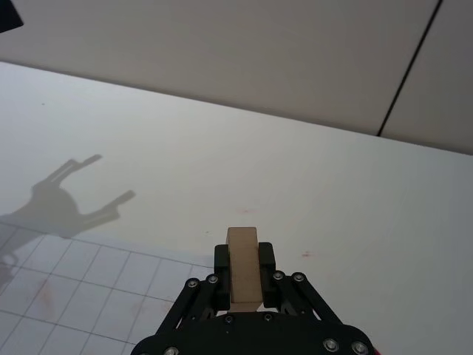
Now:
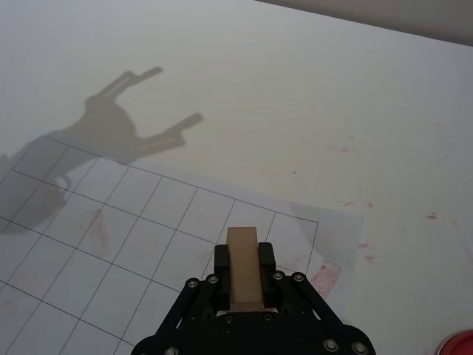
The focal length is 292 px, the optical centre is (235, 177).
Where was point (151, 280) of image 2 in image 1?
[90, 334]
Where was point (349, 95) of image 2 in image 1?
[247, 168]
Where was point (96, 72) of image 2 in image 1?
[43, 162]
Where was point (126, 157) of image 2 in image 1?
[70, 232]
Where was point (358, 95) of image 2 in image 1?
[253, 168]
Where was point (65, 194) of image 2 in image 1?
[13, 270]
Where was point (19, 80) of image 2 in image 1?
out of view
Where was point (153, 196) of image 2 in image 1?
[93, 262]
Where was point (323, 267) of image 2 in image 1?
hidden
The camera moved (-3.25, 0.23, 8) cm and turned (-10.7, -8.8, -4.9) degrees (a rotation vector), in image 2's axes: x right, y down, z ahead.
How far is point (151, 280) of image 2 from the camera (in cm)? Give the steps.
Match in image 1: (90, 334)
Lens distortion: small
With the camera's turn undone = (90, 334) rotated by (10.7, 8.8, 4.9) degrees = (141, 253)
Shift in y = 253 − 280 = -27 px
Pixels from centre = 253 − 177 = 76 px
Depth = (focal length × move down − pixels from centre × move ahead) / shift = (292 × 0.23 − 76 × 8) / (-27) = (67.16 − 608) / (-27) = -540.84 / (-27) = 20.0 cm
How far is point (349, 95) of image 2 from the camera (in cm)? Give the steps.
Match in image 1: (247, 168)
Lens distortion: small
With the camera's turn undone = (247, 168) rotated by (10.7, 8.8, 4.9) degrees = (297, 115)
Shift in x = 297 − 349 = -52 px
Pixels from centre = 297 − 235 = 62 px
Depth = (focal length × move right − pixels from centre × move ahead) / shift = (292 × (-3.25) − 62 × 8) / (-52) = (-949 − 496) / (-52) = -1445 / (-52) = 27.8 cm
